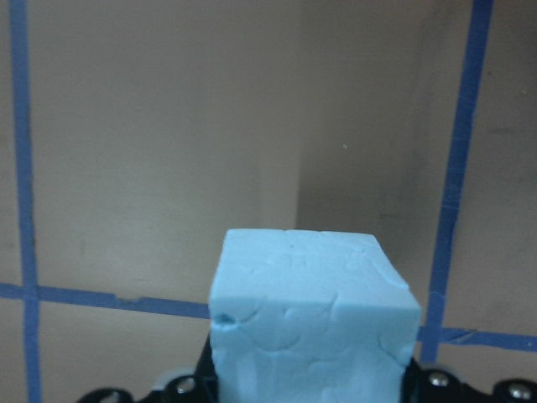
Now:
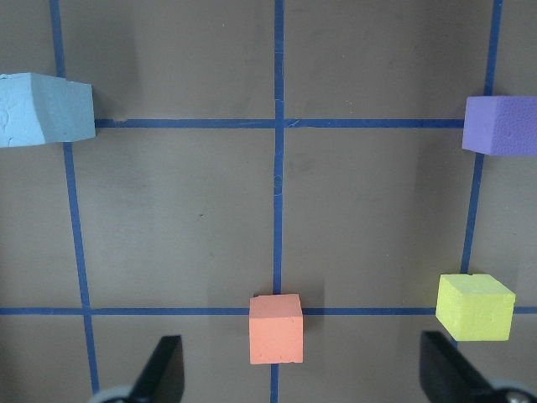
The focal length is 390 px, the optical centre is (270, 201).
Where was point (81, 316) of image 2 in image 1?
out of view
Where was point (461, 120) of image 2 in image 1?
out of view
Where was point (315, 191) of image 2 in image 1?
out of view
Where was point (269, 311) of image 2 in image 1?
out of view
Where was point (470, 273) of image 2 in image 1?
out of view
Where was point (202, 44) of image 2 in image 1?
[301, 179]
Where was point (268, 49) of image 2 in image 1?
[430, 201]
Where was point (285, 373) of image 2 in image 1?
out of view
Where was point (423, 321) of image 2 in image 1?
out of view
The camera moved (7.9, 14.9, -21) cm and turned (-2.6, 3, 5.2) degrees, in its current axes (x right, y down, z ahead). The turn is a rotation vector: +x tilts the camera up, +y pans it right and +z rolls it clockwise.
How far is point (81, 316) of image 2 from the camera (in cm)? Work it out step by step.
In image 1: out of view, so can't triangulate
Estimated depth: about 50.4 cm
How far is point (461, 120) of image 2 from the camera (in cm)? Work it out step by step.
In image 1: out of view, so can't triangulate
Estimated depth: about 45.0 cm
